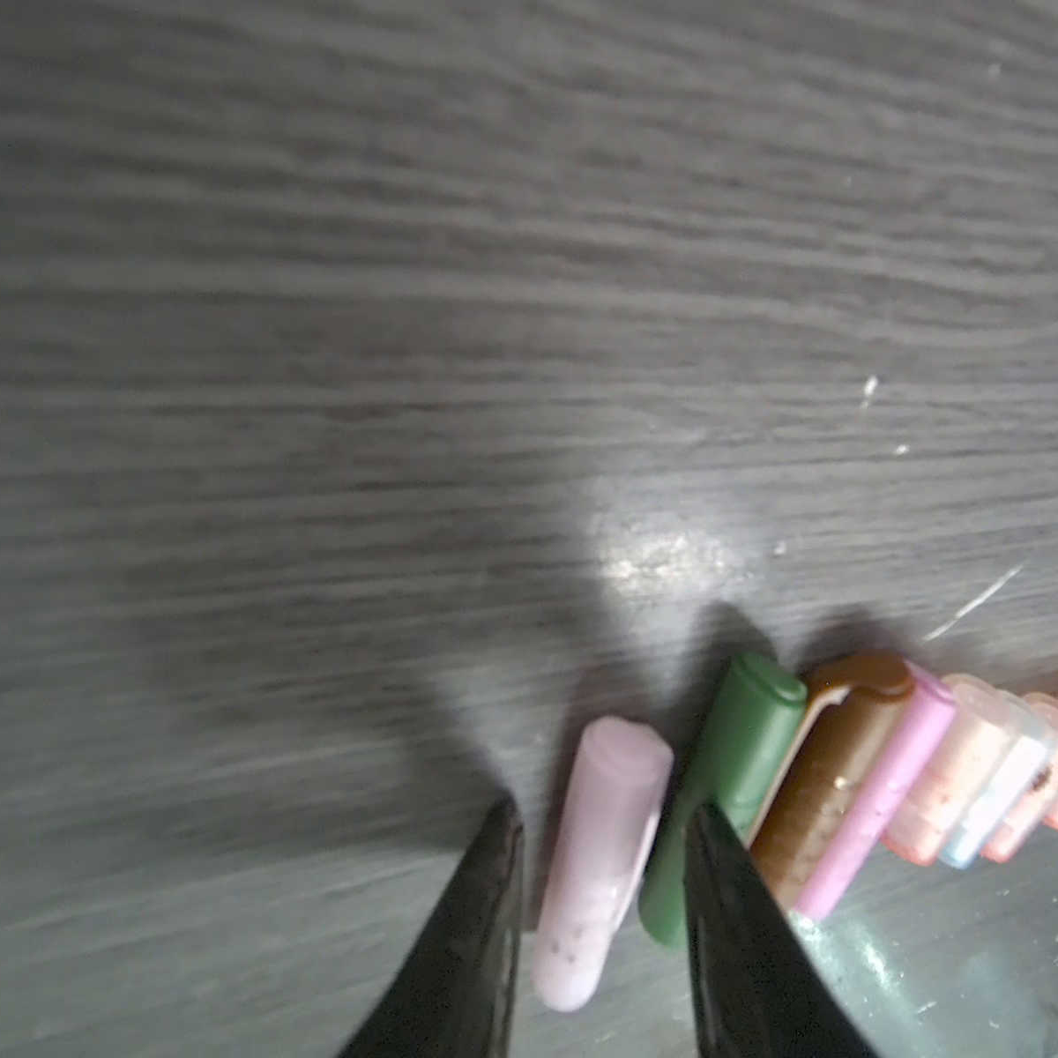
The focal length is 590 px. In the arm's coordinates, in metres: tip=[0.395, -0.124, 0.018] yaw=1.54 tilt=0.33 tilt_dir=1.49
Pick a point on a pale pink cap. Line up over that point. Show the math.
Pale pink cap: pixel (604, 852)
Where the gripper would land: (595, 846)
Gap right in the picture ≈ 0.000 m
Gap up in the picture ≈ 0.001 m
Picture right, in the arm's axes = (cos(yaw), sin(yaw)) = (cos(1.54), sin(1.54)) = (0.031, 1.000)
Picture up, in the arm's axes = (-sin(yaw), cos(yaw)) = (-1.000, 0.031)
Move = gap right × picture right + gap up × picture up = 0.000 × (0.031, 1.000) + 0.001 × (-1.000, 0.031) = (-0.001, 0.000) m
New position = tip + move = (0.395, -0.124) + (-0.001, 0.000) = (0.394, -0.124) m
Distance to move = √((-0.001)² + 0.000²) = 0.001 m
Lined up to begin with (within 0.02 m)? 0.001 < 0.02, so yes
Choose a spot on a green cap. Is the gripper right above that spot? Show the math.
Green cap: pixel (727, 761)
Where the gripper would land: (595, 846)
Gap right in the picture ≈ 0.021 m
Gap up in the picture ≈ 0.013 m
Picture right, in the arm's axes = (cos(yaw), sin(yaw)) = (cos(1.54), sin(1.54)) = (0.031, 1.000)
Picture up, in the arm's axes = (-sin(yaw), cos(yaw)) = (-1.000, 0.031)
Move = gap right × picture right + gap up × picture up = 0.021 × (0.031, 1.000) + 0.013 × (-1.000, 0.031) = (-0.012, 0.021) m
New position = tip + move = (0.395, -0.124) + (-0.012, 0.021) = (0.383, -0.103) m
Distance to move = √((-0.012)² + 0.021²) = 0.024 m
Lined up (within 0.02 m)? 0.024 ≥ 0.02, so no
